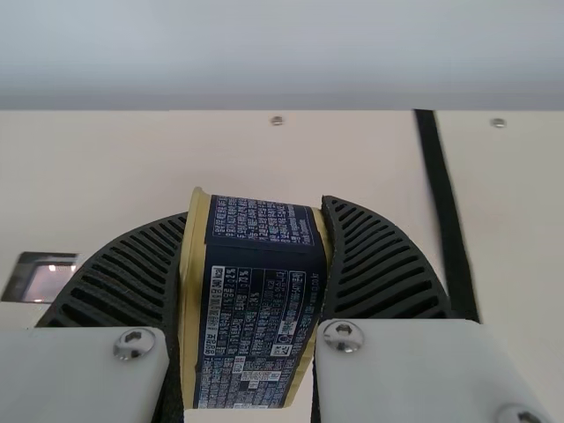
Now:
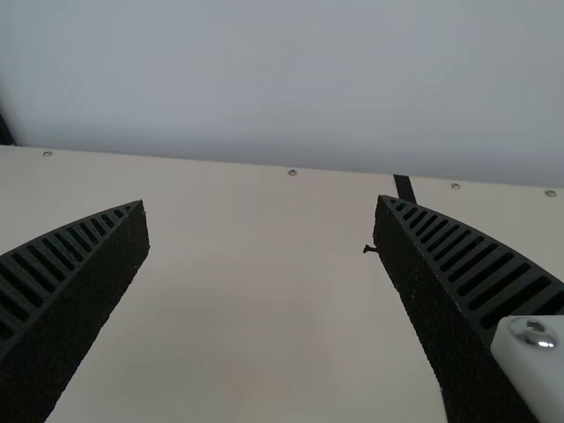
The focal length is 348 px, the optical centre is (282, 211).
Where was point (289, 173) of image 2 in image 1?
[272, 120]
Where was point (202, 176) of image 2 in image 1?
[153, 141]
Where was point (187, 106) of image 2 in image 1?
[109, 33]
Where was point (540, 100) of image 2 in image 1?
out of view
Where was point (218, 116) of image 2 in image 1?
[158, 44]
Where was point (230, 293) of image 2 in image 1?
hidden
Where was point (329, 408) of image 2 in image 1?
out of view
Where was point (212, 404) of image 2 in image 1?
out of view
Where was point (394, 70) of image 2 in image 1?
out of view
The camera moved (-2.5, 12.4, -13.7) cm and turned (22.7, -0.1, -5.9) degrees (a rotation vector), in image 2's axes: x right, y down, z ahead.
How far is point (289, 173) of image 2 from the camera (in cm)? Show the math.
Match in image 1: (272, 120)
Lens distortion: small
Without the rotation = (272, 120) rotated by (-22.7, 0.1, 5.9) degrees = (275, 259)
Shift in y = 259 − 173 = 86 px
Pixels from centre = 259 − 211 = 48 px
Depth = (focal length × move down − pixels from centre × move ahead) ÷ shift = (348 × 12.4 − 48 × (-13.7)) ÷ 86 = (4315.2 − (-657.6)) ÷ 86 = 4972.8 ÷ 86 = 57.8 cm
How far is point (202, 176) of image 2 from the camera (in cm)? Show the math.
Match in image 1: (153, 141)
Lens distortion: small
Without the rotation = (153, 141) rotated by (-22.7, 0.1, 5.9) degrees = (155, 268)
Shift in y = 268 − 176 = 92 px
Pixels from centre = 268 − 211 = 57 px
Depth = (focal length × move down − pixels from centre × move ahead) ÷ shift = (348 × 12.4 − 57 × (-13.7)) ÷ 92 = (4315.2 − (-780.9)) ÷ 92 = 5096.1 ÷ 92 = 55.4 cm
